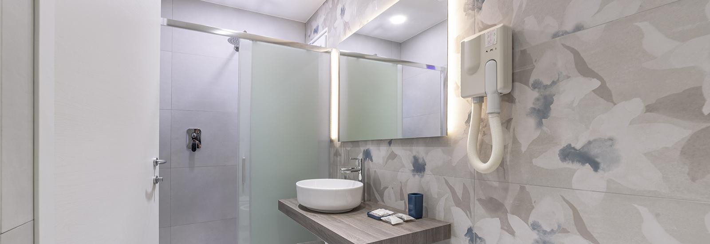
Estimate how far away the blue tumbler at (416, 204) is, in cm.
140.7
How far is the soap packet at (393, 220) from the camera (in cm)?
136.5
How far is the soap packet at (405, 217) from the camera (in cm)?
139.1
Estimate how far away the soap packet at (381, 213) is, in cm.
148.9
